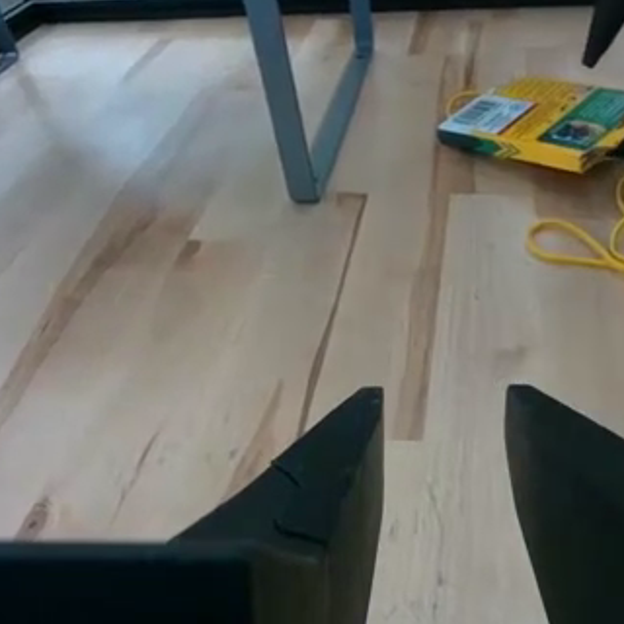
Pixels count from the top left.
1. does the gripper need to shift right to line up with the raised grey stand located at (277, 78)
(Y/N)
N.
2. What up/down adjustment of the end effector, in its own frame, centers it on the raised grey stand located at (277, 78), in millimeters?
Up 51 mm.
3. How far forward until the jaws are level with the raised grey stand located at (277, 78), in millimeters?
Approximately 206 mm.
